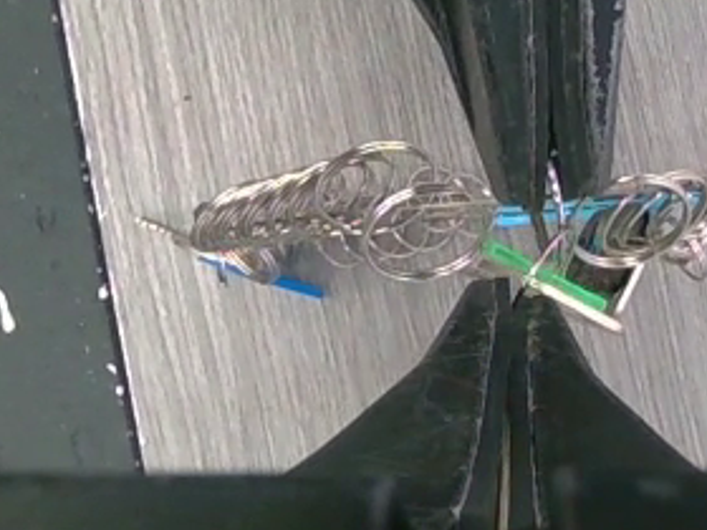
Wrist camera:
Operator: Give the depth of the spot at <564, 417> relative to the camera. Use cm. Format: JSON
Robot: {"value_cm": 9.3}
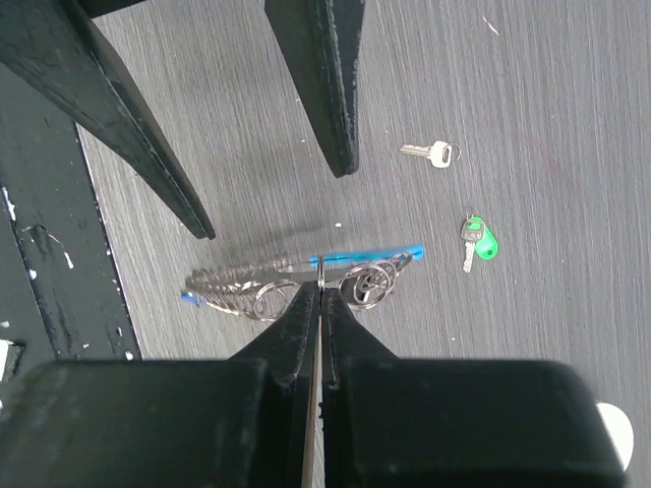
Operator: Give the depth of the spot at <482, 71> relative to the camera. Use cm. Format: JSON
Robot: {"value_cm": 37.8}
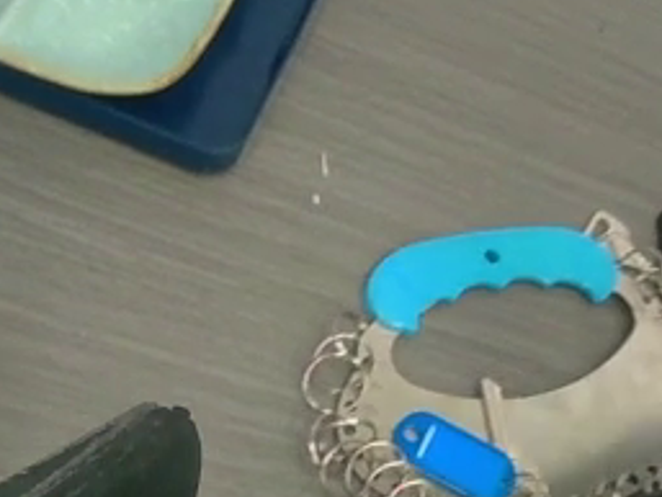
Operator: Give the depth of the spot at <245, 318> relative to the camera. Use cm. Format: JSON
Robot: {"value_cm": 37.6}
